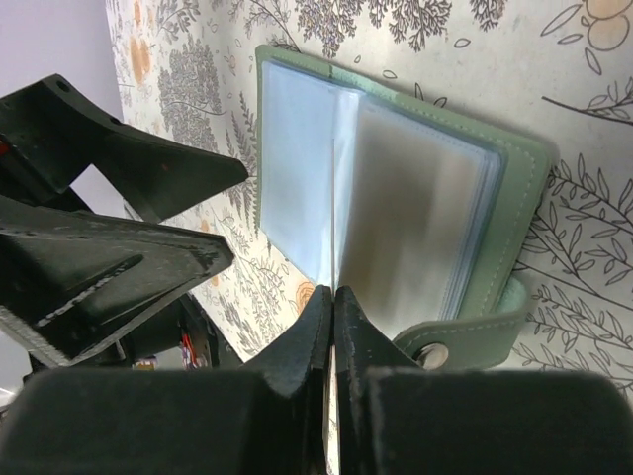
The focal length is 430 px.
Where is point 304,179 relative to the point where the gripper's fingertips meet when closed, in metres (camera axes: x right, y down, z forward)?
(-0.012, -0.047, 0.052)

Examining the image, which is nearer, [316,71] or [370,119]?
[370,119]

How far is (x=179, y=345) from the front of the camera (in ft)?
1.591

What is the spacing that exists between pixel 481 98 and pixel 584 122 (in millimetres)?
31

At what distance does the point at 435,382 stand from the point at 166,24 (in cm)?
38.7

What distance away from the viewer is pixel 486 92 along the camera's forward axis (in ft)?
0.406

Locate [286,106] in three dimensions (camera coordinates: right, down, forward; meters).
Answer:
(-0.014, -0.060, 0.198)

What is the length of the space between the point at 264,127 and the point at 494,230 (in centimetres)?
13.7

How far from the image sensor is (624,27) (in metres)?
0.091

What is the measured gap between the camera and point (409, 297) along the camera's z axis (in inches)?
6.14

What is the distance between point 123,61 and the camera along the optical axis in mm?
503

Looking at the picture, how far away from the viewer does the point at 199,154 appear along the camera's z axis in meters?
0.253

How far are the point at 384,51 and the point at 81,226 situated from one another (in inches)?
5.20

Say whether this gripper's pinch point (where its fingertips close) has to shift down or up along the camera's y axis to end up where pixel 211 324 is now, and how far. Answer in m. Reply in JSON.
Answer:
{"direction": "down", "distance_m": 0.066}

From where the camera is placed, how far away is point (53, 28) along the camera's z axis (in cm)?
59.0

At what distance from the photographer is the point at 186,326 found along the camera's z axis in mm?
480

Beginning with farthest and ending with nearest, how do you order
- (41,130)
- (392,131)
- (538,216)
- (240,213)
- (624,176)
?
(240,213) → (41,130) → (392,131) → (538,216) → (624,176)

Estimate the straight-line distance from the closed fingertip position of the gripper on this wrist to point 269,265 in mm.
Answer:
137

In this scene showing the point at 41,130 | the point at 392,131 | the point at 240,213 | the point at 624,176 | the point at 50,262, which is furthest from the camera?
the point at 240,213

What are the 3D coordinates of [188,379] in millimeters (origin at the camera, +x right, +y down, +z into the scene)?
(-10, 11, 34)

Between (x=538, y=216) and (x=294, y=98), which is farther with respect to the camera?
(x=294, y=98)

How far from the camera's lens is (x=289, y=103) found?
7.71 inches

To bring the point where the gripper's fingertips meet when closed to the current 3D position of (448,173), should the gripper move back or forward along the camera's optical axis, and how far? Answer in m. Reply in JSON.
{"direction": "back", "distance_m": 0.020}

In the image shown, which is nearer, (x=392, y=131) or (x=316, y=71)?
(x=392, y=131)

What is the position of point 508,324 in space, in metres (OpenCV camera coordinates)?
(0.053, 0.024, 0.115)

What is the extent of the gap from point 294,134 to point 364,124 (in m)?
0.050

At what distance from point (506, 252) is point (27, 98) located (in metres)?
0.248
